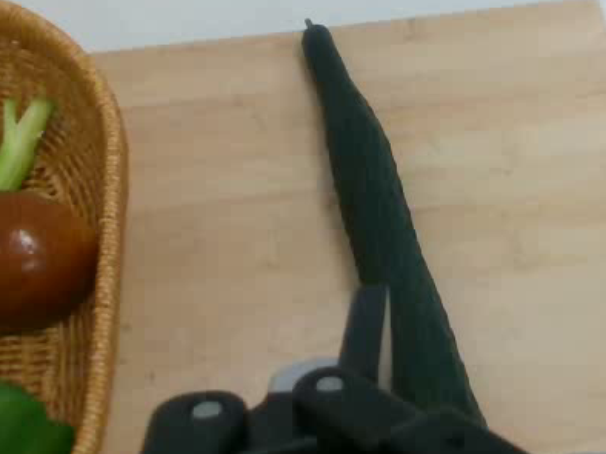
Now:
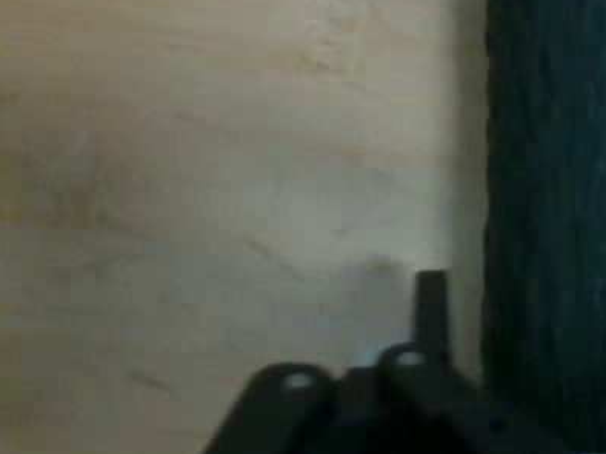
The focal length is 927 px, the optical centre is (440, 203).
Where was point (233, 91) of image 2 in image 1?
[242, 288]
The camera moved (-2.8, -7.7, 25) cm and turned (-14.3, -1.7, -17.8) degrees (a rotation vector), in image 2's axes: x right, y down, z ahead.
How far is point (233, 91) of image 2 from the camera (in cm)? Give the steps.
In image 1: (242, 288)
Lens distortion: small
With the camera's turn undone = (242, 288) rotated by (14.3, 1.7, 17.8) degrees = (287, -2)
Disparity in y = -2 - 91 = -93 px
Pixels from centre = -2 - 203 = -205 px
Depth = (focal length · move down - pixels from centre · move ahead) / disparity = (927 · (-7.7) - (-205) · 25) / (-93) = (-7137.9 - (-5125)) / (-93) = -2012.9 / (-93) = 21.6 cm
